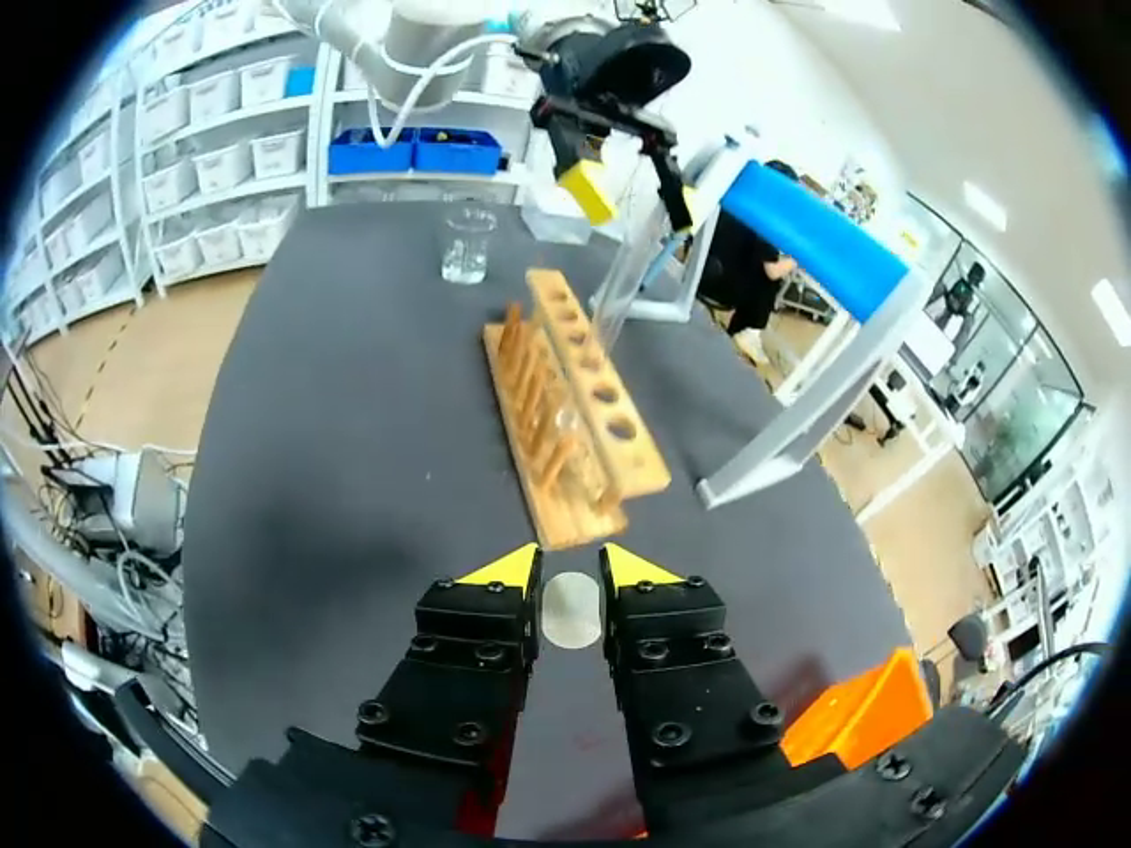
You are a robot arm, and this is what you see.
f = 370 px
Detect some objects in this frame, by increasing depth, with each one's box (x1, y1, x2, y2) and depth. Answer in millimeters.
- wooden test tube rack: [484, 269, 670, 549]; 317 mm
- blue plastic bin: [329, 127, 415, 175]; 1148 mm
- blue plastic bin: [414, 127, 502, 175]; 1305 mm

